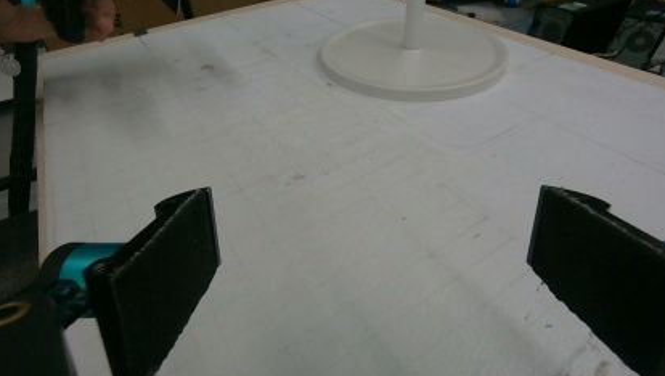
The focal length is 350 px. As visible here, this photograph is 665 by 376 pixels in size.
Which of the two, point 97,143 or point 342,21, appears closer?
point 97,143

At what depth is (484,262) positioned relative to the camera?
0.610 ft

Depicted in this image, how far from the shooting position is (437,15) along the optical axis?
0.49 metres

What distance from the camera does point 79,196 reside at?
25.4 cm

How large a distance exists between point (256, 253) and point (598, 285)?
0.17 meters

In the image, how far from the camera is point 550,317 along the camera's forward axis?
0.16 meters

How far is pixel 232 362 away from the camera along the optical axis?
0.516ft

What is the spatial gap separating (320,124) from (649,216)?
9.18 inches

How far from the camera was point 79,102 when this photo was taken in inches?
14.57

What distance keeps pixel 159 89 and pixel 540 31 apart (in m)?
1.36

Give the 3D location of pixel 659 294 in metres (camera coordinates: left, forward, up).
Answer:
(-0.058, 0.061, -0.019)

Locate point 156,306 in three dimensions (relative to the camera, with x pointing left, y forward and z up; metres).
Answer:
(0.033, 0.066, -0.022)

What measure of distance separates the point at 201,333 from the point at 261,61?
335 mm

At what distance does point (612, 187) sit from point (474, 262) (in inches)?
4.56

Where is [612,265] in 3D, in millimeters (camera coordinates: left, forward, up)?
(-57, 70, -16)

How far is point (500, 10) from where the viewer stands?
1.57 metres

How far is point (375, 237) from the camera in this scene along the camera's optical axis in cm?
20.6

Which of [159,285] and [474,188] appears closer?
[159,285]

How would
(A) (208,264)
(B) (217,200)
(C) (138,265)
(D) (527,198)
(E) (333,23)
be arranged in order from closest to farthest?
(C) (138,265) → (A) (208,264) → (D) (527,198) → (B) (217,200) → (E) (333,23)

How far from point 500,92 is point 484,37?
4.45 inches

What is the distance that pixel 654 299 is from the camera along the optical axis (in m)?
0.06

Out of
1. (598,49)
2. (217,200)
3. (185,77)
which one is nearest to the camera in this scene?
(217,200)
